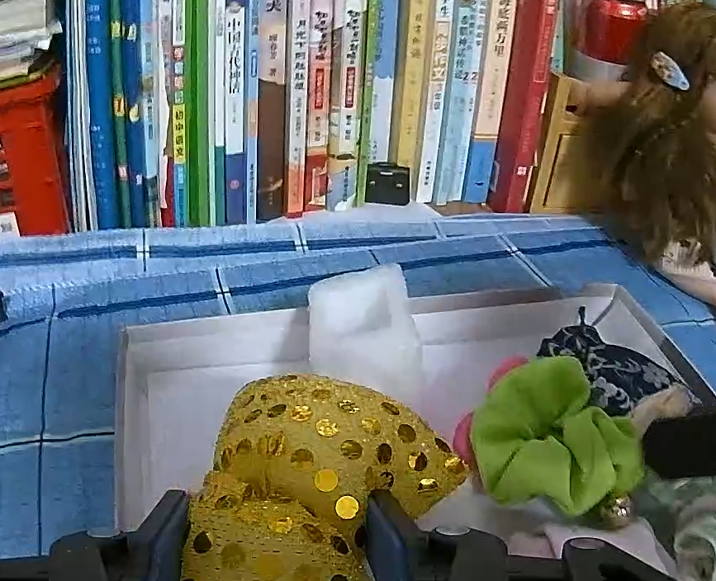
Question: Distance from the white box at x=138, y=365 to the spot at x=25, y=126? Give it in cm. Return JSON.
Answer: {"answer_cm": 16.0}

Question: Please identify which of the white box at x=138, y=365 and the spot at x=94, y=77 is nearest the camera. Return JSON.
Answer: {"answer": "white box at x=138, y=365"}

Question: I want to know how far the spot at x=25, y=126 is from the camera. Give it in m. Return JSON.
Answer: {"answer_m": 0.311}

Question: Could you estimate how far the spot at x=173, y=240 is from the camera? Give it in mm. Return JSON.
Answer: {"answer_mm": 391}

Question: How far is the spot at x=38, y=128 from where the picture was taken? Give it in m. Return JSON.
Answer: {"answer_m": 0.316}

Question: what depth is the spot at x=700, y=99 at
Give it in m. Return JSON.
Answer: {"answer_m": 0.399}

